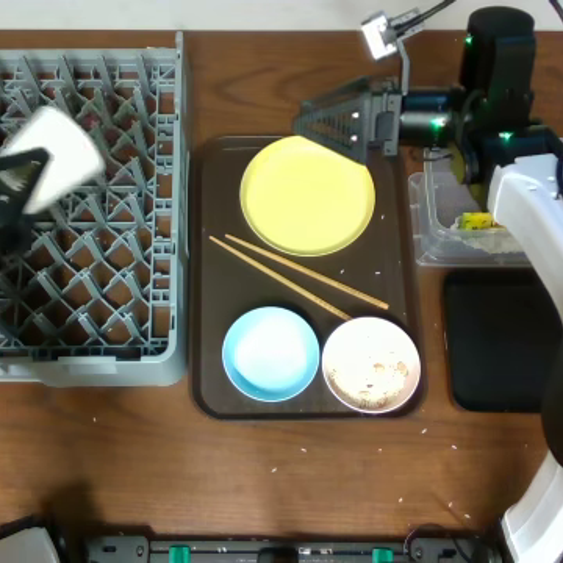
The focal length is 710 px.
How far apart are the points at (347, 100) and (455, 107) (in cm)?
11.2
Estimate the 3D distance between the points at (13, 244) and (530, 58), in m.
0.501
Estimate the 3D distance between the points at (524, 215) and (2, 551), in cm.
53.6
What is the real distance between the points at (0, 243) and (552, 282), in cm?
46.0
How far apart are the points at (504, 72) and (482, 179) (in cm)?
9.3
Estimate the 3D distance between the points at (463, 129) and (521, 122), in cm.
5.3
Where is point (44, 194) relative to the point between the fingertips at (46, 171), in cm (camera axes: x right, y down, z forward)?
-0.8, 2.0, 2.4
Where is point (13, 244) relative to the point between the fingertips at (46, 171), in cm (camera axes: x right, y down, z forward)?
-3.4, 7.0, 1.0
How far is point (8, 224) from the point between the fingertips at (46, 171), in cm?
9.1
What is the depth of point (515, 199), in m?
0.587
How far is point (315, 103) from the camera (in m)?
0.771
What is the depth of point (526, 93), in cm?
63.7
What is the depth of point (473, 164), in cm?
63.2
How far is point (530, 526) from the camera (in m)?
0.633
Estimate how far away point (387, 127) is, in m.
0.721
